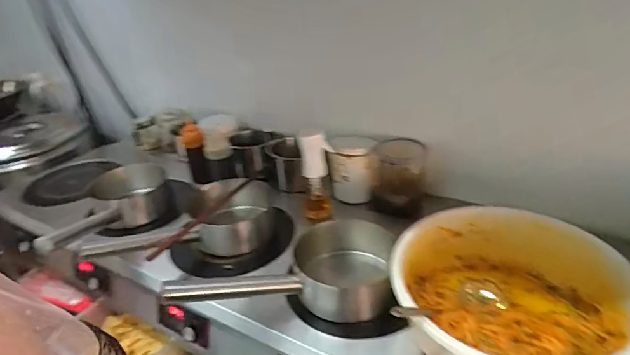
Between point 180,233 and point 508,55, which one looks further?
point 180,233

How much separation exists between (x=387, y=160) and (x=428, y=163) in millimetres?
97

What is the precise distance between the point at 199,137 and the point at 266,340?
61.4cm

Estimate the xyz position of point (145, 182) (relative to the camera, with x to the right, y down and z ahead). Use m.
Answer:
(-0.479, 0.013, 1.215)

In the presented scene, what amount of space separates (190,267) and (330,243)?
1.041ft

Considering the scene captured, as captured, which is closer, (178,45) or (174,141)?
(178,45)

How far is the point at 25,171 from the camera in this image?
4.921 feet

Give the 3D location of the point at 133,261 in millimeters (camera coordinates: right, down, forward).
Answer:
(-425, 195, 1003)

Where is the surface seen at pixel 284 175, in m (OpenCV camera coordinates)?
(-0.083, -0.004, 1.154)

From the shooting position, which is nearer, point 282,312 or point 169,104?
point 282,312

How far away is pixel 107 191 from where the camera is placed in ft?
3.99

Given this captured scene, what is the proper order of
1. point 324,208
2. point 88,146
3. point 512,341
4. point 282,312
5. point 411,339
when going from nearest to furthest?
point 512,341 → point 411,339 → point 282,312 → point 324,208 → point 88,146

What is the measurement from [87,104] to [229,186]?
104.5cm

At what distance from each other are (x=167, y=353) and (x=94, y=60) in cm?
108.1

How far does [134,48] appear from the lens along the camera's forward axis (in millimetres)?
1364

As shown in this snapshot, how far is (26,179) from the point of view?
1.48 m

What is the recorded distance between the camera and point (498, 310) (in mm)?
707

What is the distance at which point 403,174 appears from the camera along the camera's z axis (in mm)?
1015

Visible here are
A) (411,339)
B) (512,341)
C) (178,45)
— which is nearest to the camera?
(512,341)

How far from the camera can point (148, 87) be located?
4.809ft

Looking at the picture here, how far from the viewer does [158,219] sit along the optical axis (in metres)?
1.12

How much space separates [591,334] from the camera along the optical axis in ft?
1.95

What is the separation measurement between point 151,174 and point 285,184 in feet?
1.29
